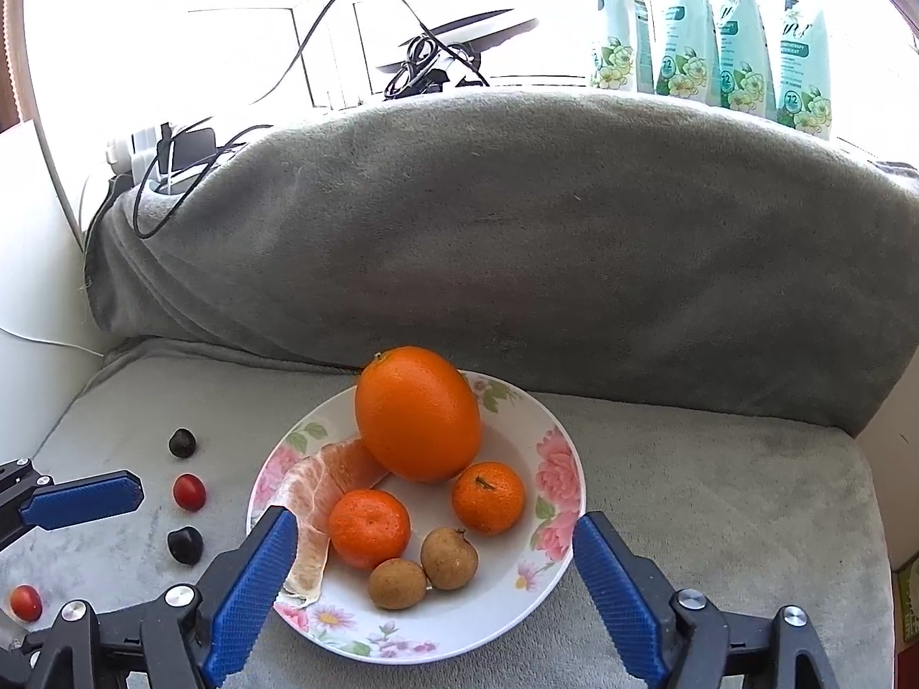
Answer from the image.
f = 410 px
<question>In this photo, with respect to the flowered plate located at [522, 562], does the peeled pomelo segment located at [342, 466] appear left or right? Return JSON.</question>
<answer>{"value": "left"}</answer>
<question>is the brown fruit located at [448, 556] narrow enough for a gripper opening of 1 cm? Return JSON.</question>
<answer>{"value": false}</answer>
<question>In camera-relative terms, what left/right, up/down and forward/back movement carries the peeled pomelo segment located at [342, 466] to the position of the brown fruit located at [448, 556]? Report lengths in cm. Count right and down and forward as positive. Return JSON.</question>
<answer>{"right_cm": 5.8, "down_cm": 3.4, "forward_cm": -4.6}</answer>
